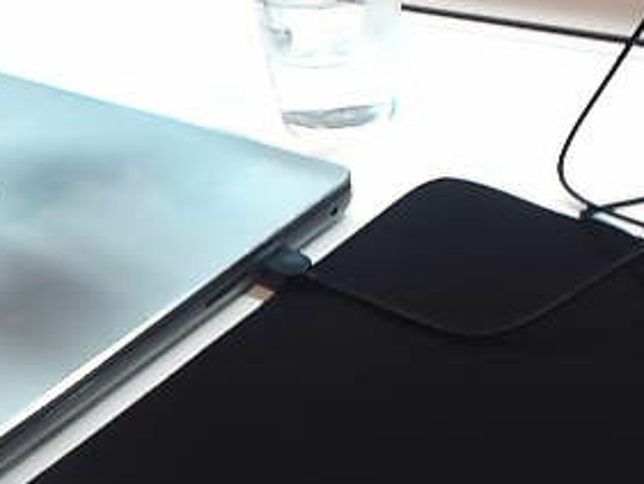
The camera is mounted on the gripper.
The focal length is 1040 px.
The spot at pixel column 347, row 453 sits 336mm from the camera.
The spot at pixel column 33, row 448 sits 352mm from the camera.
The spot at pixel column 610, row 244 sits 427mm from the camera.
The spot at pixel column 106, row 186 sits 476mm from the camera.
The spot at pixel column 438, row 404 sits 353mm from the camera.
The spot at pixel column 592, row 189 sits 476mm from the camera.
